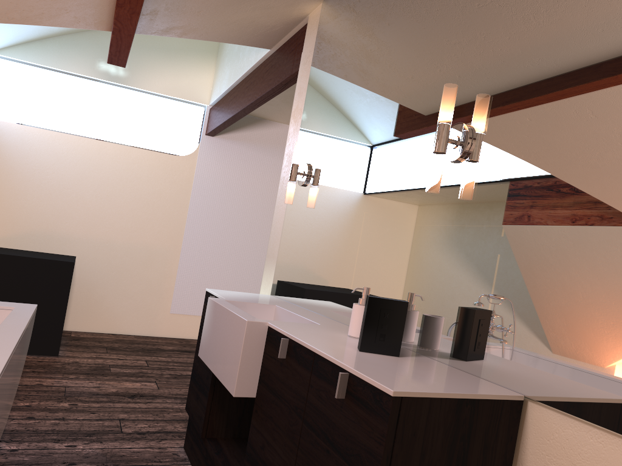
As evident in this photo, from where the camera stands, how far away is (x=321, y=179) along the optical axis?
259cm

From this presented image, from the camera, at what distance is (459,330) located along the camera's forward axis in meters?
1.52

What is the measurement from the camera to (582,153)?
1.23m

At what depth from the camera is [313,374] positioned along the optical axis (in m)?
1.50

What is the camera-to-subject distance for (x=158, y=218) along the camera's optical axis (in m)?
5.62

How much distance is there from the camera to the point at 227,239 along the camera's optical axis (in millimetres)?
5915

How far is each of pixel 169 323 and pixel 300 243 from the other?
3474mm

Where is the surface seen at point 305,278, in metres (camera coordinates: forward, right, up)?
(2.57, -0.02, -0.12)

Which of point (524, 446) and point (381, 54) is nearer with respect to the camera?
point (524, 446)

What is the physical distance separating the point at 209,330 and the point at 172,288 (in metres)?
3.58

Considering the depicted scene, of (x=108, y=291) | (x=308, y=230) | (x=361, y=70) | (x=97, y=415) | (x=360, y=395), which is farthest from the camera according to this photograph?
(x=108, y=291)

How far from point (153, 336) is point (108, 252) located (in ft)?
3.30

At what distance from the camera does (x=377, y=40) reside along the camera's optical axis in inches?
91.1

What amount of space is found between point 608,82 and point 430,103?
0.70 meters

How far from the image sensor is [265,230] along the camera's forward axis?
19.9 feet

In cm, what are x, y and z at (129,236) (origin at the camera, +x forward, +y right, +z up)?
(551, -186, 18)

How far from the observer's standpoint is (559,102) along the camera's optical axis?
4.34ft

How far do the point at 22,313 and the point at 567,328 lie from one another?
2.25 metres

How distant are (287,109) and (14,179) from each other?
2.70 m

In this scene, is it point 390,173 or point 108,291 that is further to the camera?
point 108,291

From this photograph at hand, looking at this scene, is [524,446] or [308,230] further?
[308,230]

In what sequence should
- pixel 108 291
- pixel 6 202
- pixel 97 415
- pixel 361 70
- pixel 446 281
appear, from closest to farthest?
pixel 446 281, pixel 361 70, pixel 97 415, pixel 6 202, pixel 108 291

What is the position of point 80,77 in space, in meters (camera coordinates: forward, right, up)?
(5.30, -2.27, 1.75)
